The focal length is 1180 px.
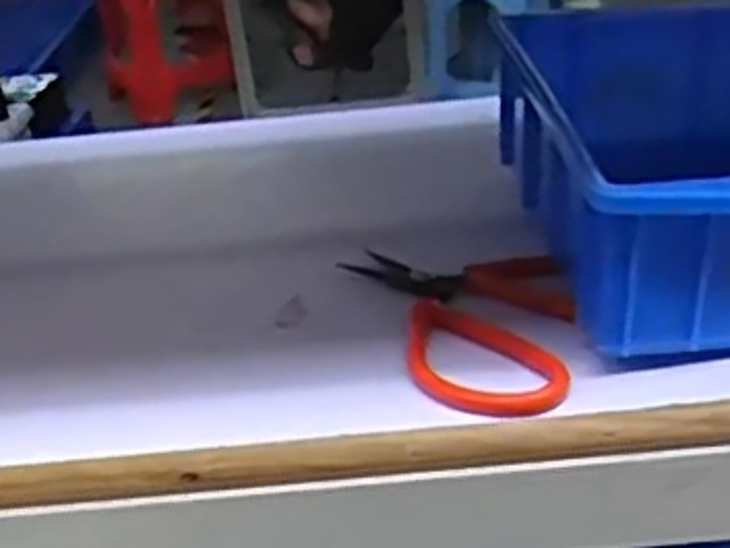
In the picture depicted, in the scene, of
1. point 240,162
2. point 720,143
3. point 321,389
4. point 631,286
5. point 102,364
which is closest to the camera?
point 631,286

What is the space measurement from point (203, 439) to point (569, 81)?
0.26 meters

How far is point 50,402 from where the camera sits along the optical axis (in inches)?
17.50

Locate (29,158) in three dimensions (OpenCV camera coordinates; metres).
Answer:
(-0.171, -0.059, 0.620)

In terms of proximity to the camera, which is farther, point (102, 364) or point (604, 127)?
point (604, 127)

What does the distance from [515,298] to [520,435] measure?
75 millimetres

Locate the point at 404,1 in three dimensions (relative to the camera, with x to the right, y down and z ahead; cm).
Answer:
(9.4, -64.2, 282.5)

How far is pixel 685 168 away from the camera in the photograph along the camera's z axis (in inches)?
21.53

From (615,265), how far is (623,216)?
0.02 metres

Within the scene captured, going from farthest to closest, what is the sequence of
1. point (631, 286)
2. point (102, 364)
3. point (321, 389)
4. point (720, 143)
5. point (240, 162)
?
point (240, 162) > point (720, 143) > point (102, 364) > point (321, 389) > point (631, 286)

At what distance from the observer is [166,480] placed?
15.01 inches

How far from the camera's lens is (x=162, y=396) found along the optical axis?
1.417ft

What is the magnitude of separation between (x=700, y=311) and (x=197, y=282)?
212 millimetres

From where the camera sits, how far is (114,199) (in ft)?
1.99

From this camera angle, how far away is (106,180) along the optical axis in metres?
0.61

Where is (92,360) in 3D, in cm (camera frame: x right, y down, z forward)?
(-10.5, 3.4, 45.9)

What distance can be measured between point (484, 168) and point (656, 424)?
0.687 ft

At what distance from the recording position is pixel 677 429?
37.0cm

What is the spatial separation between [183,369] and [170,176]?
0.19 metres

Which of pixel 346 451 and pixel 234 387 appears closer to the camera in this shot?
pixel 346 451

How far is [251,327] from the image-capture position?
0.45 m

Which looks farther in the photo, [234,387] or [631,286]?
[234,387]

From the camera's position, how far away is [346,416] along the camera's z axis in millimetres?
397
